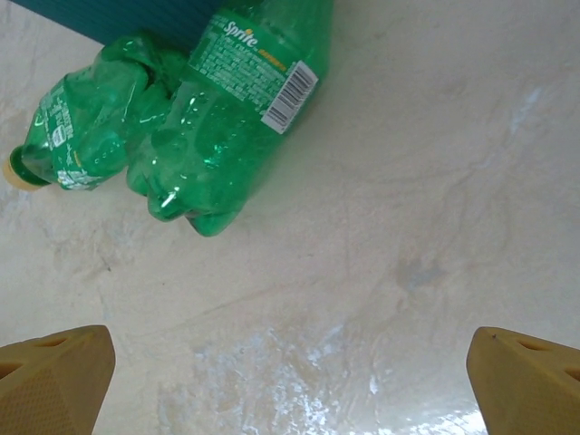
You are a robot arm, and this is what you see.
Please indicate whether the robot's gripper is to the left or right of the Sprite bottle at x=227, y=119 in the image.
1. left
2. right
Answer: 2.
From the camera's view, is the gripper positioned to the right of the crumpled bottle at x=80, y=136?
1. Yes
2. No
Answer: 1.
